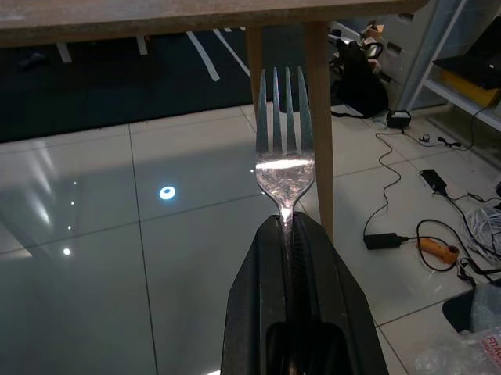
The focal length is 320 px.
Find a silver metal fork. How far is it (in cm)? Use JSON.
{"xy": [284, 171], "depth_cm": 12.2}
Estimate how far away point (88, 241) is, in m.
0.999
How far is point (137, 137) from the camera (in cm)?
139.3
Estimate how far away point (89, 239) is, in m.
1.004
